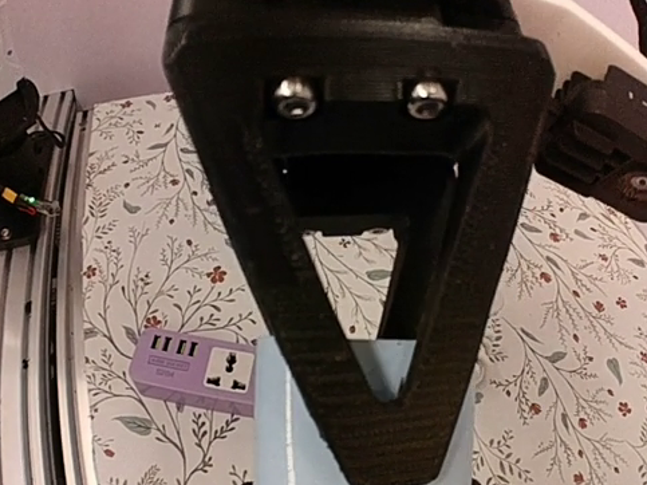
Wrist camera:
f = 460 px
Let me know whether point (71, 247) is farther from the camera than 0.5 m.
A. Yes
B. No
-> B. No
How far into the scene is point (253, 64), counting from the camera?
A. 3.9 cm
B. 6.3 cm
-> B. 6.3 cm
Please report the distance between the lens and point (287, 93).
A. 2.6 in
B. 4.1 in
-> A. 2.6 in
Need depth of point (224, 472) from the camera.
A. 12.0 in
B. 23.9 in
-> A. 12.0 in
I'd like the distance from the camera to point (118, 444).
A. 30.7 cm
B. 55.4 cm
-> A. 30.7 cm
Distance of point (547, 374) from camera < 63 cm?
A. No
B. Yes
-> B. Yes
